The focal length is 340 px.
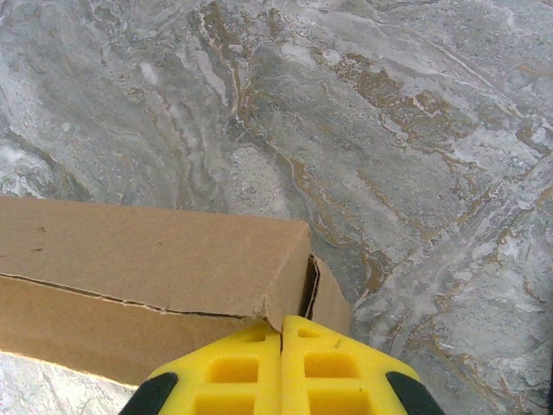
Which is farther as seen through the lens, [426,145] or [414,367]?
[426,145]

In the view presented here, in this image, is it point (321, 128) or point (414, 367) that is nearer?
point (414, 367)

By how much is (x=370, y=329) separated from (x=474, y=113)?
179mm

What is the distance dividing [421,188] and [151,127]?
255 mm

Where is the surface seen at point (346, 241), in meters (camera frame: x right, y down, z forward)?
(0.054, 0.026, 0.263)

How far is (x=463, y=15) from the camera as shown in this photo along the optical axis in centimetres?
26.3

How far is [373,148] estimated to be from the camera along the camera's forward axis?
268 millimetres

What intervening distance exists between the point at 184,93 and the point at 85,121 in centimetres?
12.3

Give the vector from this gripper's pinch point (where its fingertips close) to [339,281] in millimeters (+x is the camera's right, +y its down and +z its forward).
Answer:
(46, 21, 166)

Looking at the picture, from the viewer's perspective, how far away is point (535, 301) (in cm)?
22.1

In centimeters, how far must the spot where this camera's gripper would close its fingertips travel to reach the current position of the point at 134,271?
4.5

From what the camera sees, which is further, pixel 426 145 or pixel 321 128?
pixel 321 128

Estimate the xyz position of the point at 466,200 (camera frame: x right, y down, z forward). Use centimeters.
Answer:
(13.6, -0.6, 24.3)

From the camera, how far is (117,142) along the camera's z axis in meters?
0.34

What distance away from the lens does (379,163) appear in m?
0.26

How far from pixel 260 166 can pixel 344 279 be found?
0.386 feet

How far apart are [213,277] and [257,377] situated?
2.8 centimetres

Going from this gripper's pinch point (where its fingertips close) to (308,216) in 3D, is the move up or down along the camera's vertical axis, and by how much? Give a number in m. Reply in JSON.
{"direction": "up", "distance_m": 0.028}

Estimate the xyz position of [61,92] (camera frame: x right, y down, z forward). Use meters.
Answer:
(-0.244, -0.131, 0.378)

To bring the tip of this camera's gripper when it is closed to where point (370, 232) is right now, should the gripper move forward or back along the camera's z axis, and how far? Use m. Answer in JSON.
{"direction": "forward", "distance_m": 0.165}

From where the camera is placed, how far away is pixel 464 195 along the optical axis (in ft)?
0.80

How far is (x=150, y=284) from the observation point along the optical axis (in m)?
0.09

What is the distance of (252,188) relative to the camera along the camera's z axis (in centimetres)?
29.2

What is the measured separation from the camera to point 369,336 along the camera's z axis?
0.811 ft

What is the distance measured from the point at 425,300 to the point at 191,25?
0.33 metres

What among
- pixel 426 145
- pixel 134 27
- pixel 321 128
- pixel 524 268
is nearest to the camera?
pixel 524 268

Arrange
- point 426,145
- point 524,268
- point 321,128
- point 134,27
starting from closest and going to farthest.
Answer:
point 524,268 < point 426,145 < point 321,128 < point 134,27
